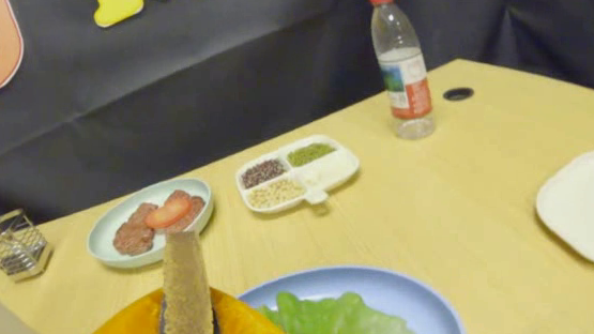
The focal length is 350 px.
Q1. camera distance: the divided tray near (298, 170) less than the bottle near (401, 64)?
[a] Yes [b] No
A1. [b]

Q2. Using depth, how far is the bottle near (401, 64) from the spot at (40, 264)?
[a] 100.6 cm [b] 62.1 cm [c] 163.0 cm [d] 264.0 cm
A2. [b]

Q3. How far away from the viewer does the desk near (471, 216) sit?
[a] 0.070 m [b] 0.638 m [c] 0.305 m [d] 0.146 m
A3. [c]

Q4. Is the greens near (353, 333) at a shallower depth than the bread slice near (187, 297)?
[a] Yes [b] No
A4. [b]

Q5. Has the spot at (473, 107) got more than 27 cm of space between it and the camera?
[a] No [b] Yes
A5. [b]

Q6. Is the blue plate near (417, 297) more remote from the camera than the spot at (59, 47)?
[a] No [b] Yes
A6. [a]

